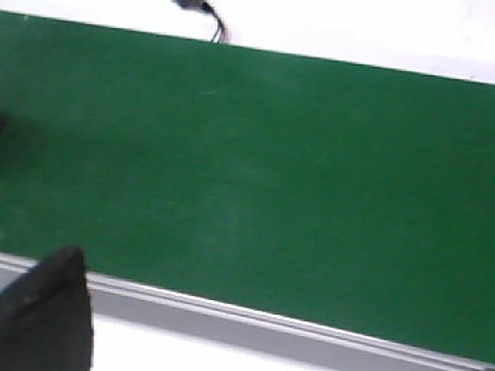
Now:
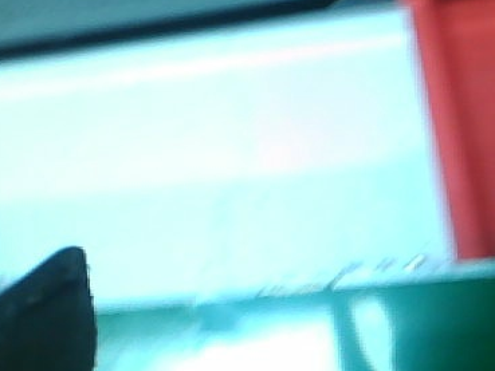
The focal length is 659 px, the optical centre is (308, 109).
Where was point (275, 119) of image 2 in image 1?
out of view
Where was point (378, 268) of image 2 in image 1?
out of view
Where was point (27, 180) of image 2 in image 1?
[278, 17]
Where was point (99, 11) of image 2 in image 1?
out of view
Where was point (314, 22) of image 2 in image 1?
out of view
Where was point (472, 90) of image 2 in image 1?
out of view
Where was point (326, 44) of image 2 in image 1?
out of view
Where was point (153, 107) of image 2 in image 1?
out of view
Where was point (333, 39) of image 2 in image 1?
out of view
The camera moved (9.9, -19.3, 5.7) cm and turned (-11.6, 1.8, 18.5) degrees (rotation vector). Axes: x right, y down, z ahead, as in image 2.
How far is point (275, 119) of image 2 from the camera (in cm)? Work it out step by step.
Match in image 1: out of view, so can't triangulate
Depth by eye ~ 39.1 cm
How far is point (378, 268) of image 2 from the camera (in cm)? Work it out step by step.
Match in image 1: out of view, so can't triangulate
Depth by eye ~ 34.8 cm
